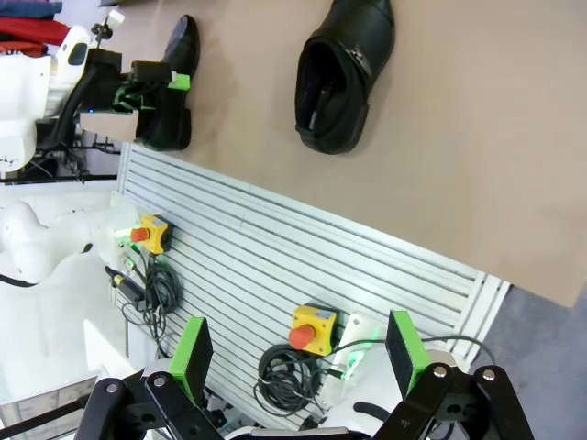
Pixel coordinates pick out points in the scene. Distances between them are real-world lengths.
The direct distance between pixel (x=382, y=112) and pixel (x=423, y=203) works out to 130 mm.
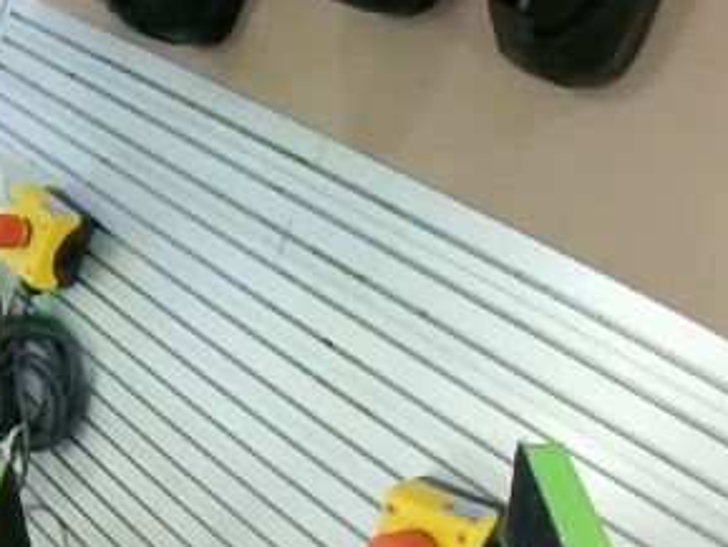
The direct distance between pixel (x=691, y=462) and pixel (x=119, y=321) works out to 538 mm.
